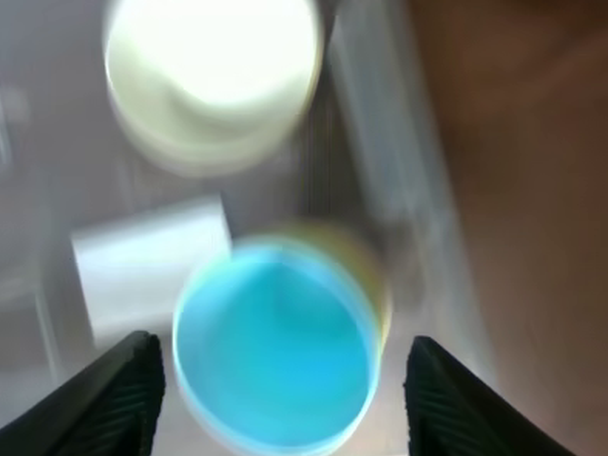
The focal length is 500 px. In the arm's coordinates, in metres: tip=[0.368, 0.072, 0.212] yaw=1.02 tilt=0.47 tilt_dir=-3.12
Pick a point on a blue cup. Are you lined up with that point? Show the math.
Blue cup: at (253, 382)
Spot straight below the gripper: (376, 237)
Error right in the image ~ -0.043 m
Error up in the image ~ -0.052 m
Image right, in the arm's axes = (cos(yaw), sin(yaw)) = (cos(1.02), sin(1.02)) = (0.523, 0.852)
Image up, in the arm's axes = (-sin(yaw), cos(yaw)) = (-0.852, 0.523)
Move = error right * image right + error up * image up = -0.043 * (0.523, 0.852) + (-0.052) * (-0.852, 0.523) = (0.022, -0.064) m
New position = tip + move = (0.368, 0.072) + (0.022, -0.064) = (0.390, 0.008) m
Distance to move = sqrt(0.022**2 + (-0.064)**2) = 0.068 m
Lined up (within 0.02 m)? 0.068 >= 0.02, so no
